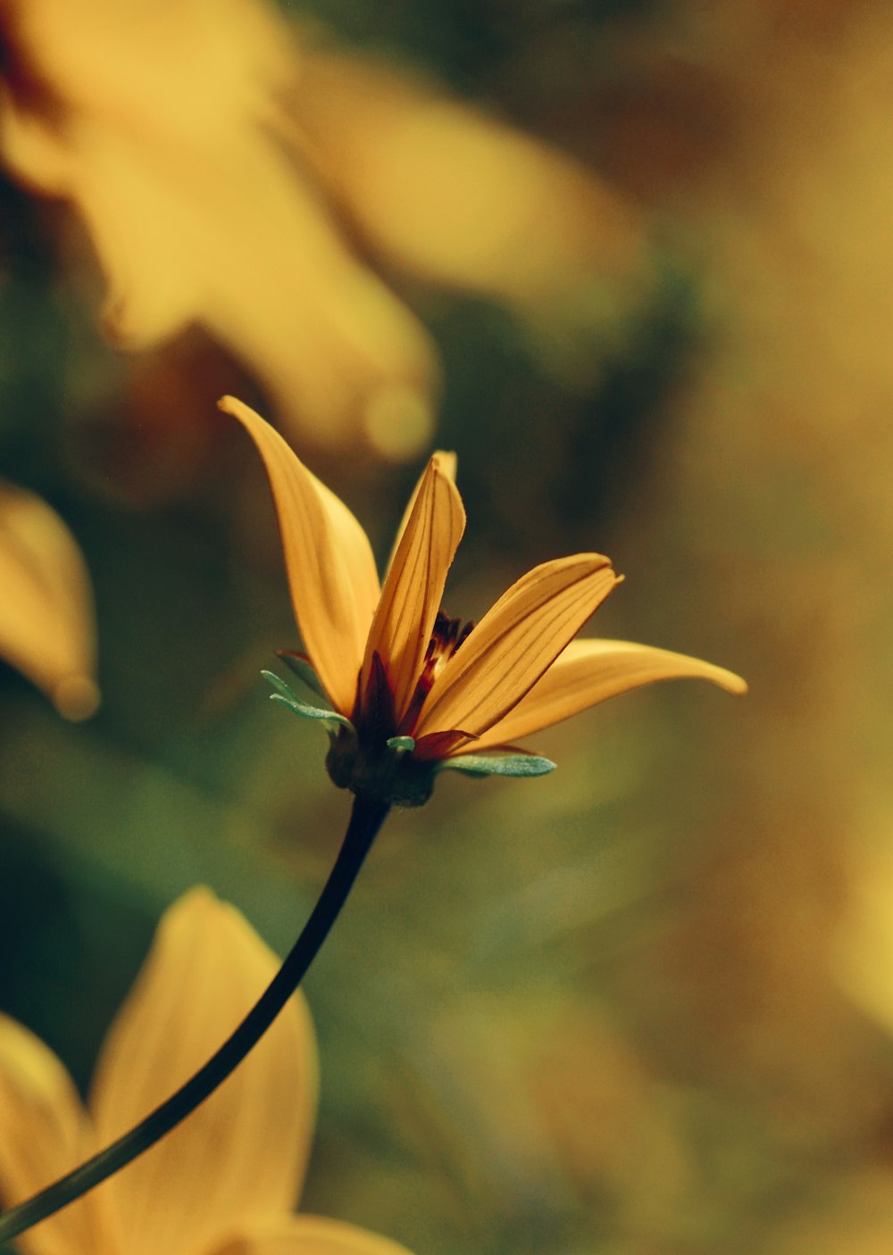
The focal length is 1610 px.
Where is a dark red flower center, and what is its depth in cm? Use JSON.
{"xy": [435, 663], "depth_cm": 11.3}
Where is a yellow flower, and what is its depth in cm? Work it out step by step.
Location: (427, 652)
Edges: (220, 404), (744, 691)
Apparent size = sqrt((744 - 220)^2 + (691 - 404)^2) = 597 px
True size ≈ 3.7 cm
Depth = focal length * true size / apparent size = 1610 * 3.7 / 597 = 10.0 cm
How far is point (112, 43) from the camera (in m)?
0.167
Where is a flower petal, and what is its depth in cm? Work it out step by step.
Location: (319, 562)
Edges: (241, 402), (349, 716)
Apparent size = sqrt((349 - 241)^2 + (716 - 402)^2) = 332 px
True size ≈ 2.1 cm
Depth = focal length * true size / apparent size = 1610 * 2.1 / 332 = 10.2 cm
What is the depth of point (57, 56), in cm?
16.3
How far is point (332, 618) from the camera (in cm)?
10.1
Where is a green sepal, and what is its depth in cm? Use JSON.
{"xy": [499, 764], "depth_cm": 9.8}
